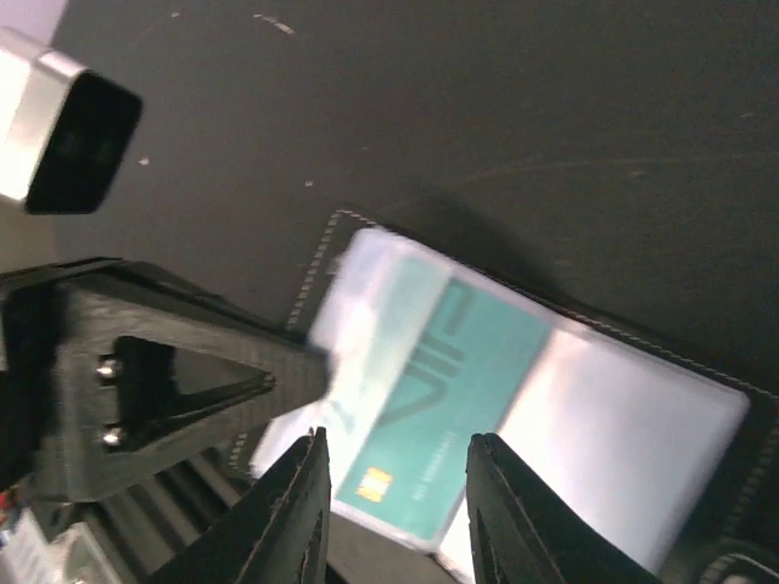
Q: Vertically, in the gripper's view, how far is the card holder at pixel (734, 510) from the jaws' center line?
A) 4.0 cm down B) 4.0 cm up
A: A
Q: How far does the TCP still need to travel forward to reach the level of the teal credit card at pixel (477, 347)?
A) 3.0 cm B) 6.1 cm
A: B
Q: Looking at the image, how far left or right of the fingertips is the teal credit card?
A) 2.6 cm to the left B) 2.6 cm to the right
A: B
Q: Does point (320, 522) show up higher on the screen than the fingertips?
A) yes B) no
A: B
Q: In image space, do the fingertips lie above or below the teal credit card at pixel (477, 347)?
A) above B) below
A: B
